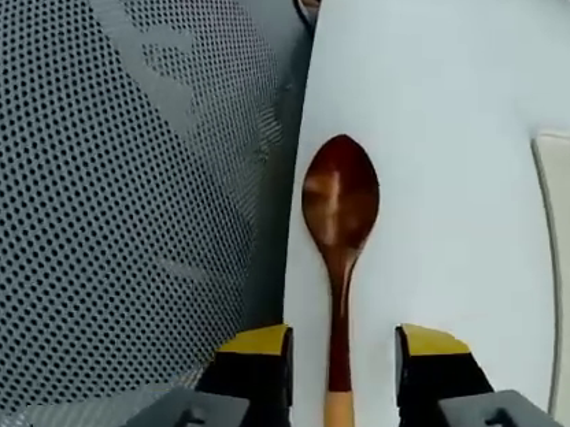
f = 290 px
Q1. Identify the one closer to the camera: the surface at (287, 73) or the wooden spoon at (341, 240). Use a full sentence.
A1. Comparing how far the surface at (287, 73) and the wooden spoon at (341, 240) are from the camera, the nearer is the wooden spoon at (341, 240).

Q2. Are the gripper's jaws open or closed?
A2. The gripper's jaws are open.

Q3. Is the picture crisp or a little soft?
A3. The picture is a little soft, with fine details slightly blurred.

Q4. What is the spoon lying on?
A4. The spoon is lying on a white surface.

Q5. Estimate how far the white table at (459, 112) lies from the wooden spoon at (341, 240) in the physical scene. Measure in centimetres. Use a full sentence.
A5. A string stretched from the wooden spoon at (341, 240) to the white table at (459, 112) would measure 12.2cm.

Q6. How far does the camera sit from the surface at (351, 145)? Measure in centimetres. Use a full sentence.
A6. The camera is separated from the surface at (351, 145) by 15.1cm.

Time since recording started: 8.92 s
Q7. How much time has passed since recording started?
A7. 8.92 s have passed since recording started.

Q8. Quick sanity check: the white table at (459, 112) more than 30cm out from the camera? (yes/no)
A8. no

